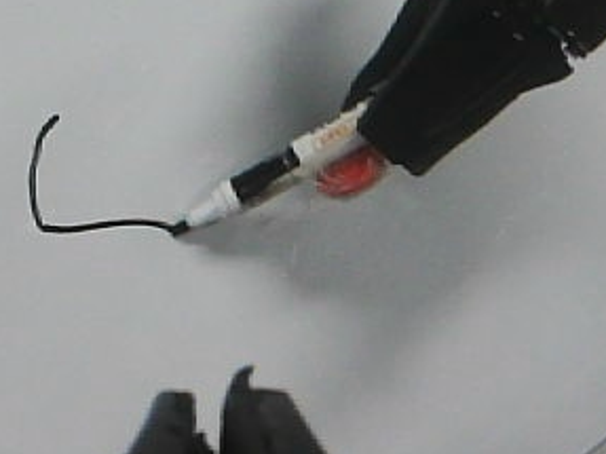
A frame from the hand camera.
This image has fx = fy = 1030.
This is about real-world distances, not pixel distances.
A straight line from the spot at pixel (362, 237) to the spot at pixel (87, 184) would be 13.2 cm long.
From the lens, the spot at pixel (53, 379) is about 37.7 cm away.
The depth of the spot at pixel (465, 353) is 49.3 cm.
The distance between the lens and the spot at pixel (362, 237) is 46.0 cm.
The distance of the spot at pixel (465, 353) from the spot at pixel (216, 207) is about 16.0 cm.
